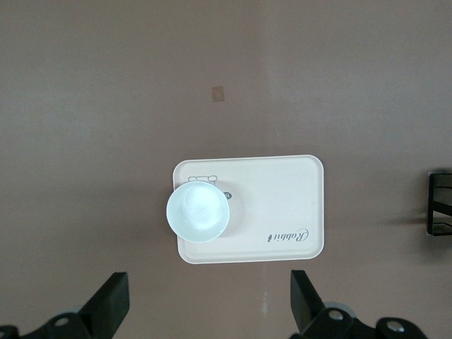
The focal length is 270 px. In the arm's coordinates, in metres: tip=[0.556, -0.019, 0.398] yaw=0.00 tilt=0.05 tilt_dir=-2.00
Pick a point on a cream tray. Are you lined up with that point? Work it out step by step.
Cream tray: pixel (282, 205)
Spot straight below the gripper: (227, 177)
Error right in the image ≈ 0.114 m
Error up in the image ≈ -0.061 m
Image right, in the arm's axes = (cos(yaw), sin(yaw)) = (cos(0.00), sin(0.00)) = (1.000, 0.000)
Image up, in the arm's axes = (-sin(yaw), cos(yaw)) = (0.000, 1.000)
Move = error right * image right + error up * image up = 0.114 * (1.000, 0.000) + (-0.061) * (0.000, 1.000) = (0.114, -0.061) m
New position = tip + move = (0.556, -0.019) + (0.114, -0.061) = (0.670, -0.080) m
Distance to move = sqrt(0.114^2 + (-0.061)^2) = 0.129 m
Lined up (within 0.02 m)? 0.129 >= 0.02, so no
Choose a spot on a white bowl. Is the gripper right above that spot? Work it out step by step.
White bowl: pixel (198, 210)
Spot straight below the gripper: (227, 177)
Error right in the image ≈ -0.058 m
Error up in the image ≈ -0.065 m
Image right, in the arm's axes = (cos(yaw), sin(yaw)) = (cos(0.00), sin(0.00)) = (1.000, 0.000)
Image up, in the arm's axes = (-sin(yaw), cos(yaw)) = (0.000, 1.000)
Move = error right * image right + error up * image up = -0.058 * (1.000, 0.000) + (-0.065) * (0.000, 1.000) = (-0.058, -0.065) m
New position = tip + move = (0.556, -0.019) + (-0.058, -0.065) = (0.498, -0.084) m
Distance to move = sqrt((-0.058)^2 + (-0.065)^2) = 0.087 m
Lined up (within 0.02 m)? 0.087 >= 0.02, so no
